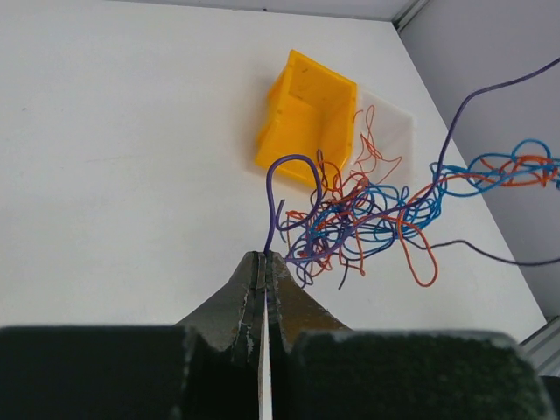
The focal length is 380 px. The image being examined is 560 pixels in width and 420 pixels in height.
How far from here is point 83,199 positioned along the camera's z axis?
0.432 m

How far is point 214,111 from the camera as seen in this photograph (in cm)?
56.0

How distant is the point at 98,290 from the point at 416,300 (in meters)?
0.454

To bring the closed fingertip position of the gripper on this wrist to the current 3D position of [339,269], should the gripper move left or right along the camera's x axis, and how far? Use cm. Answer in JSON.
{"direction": "right", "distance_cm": 9.1}

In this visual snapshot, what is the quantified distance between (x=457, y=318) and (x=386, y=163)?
278 millimetres

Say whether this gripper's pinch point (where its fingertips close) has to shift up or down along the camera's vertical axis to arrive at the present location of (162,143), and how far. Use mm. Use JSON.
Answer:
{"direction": "up", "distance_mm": 109}

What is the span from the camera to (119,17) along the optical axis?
54.9 cm

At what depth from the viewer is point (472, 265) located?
0.675 metres

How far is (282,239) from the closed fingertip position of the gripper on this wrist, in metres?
0.377

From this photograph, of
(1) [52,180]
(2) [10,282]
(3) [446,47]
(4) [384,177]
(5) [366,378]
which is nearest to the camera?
(5) [366,378]

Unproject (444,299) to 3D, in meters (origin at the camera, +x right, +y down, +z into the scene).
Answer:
(0.264, 0.146, 0.617)

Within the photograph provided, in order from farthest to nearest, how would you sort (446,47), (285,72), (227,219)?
(446,47)
(285,72)
(227,219)

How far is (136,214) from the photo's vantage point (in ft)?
1.485

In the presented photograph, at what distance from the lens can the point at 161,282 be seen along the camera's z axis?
0.437 meters

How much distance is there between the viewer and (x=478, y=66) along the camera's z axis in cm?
76.6

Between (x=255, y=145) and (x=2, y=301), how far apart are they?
0.368 metres

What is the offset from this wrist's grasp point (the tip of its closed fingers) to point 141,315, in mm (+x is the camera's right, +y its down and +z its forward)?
(-148, 97, 265)

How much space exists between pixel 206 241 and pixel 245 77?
28.9 centimetres

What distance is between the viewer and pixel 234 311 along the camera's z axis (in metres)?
0.085

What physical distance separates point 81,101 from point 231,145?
0.203m

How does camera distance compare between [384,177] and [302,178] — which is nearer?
[302,178]

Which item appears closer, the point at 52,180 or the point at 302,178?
the point at 52,180

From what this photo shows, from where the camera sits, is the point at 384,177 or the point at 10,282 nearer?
the point at 10,282

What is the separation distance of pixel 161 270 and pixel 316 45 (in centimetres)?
51.7

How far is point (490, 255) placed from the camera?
0.708 m

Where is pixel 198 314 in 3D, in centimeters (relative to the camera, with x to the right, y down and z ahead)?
(-1.9, 2.4, 8.5)

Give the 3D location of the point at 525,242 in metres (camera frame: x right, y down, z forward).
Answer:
(0.490, 0.066, 0.765)
